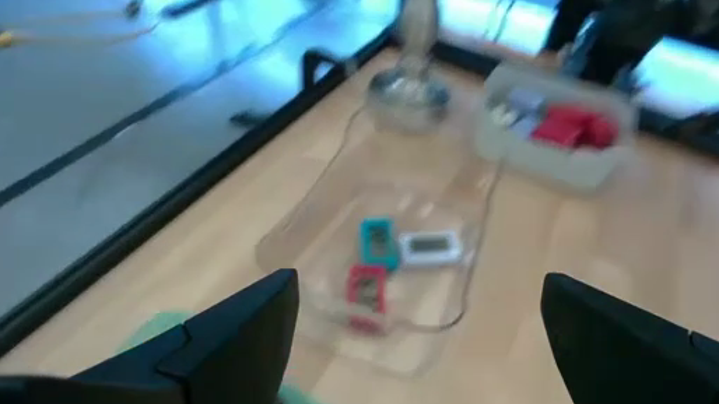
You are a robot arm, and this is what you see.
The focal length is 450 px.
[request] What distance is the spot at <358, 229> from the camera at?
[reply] ~0.521 metres
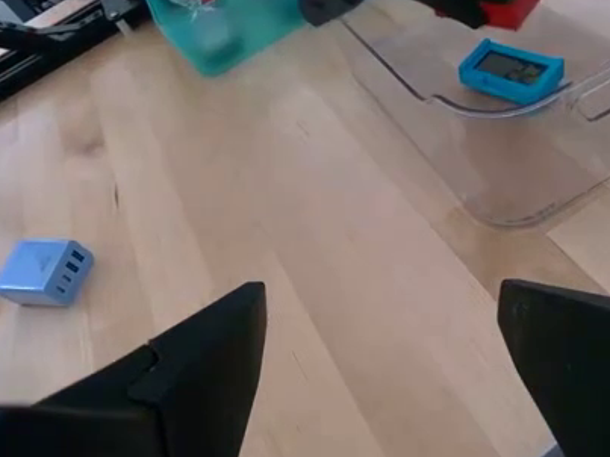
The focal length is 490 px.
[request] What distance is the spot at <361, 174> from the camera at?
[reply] ~0.349 metres
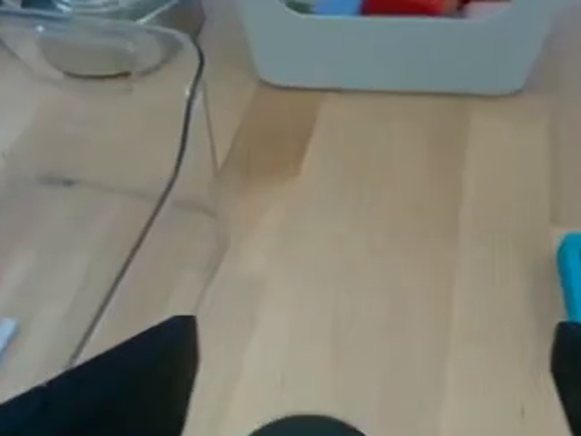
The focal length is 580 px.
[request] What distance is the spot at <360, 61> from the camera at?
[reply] ~0.355 metres
